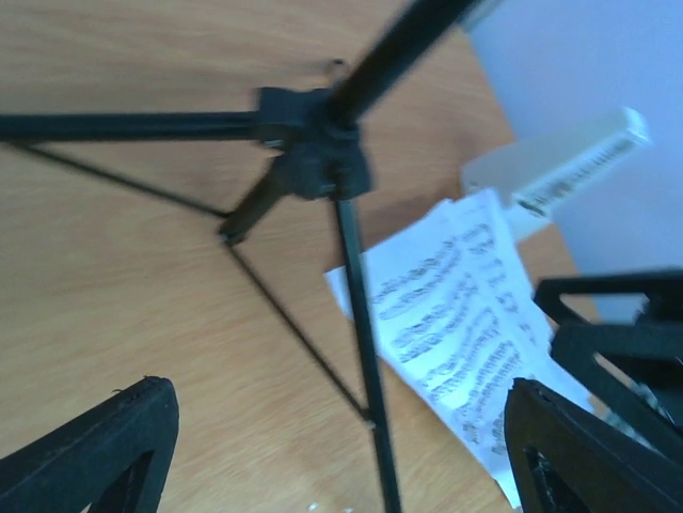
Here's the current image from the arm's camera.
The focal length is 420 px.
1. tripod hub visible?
yes
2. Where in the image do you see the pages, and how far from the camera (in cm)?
(459, 310), 43.4 cm
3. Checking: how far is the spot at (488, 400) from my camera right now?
around 43.6 cm
